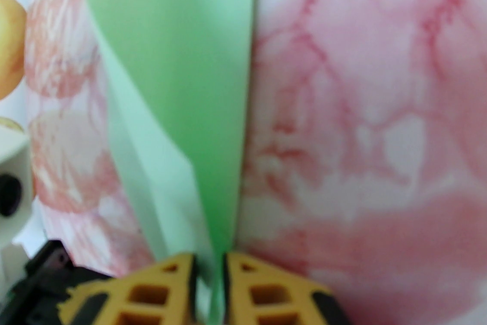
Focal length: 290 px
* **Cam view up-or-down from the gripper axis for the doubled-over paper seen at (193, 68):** Up.
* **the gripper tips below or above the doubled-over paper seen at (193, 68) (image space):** Below.
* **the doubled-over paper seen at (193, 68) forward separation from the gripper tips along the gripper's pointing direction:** 4 centimeters.
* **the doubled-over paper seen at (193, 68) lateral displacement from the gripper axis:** Left 1 centimeter.
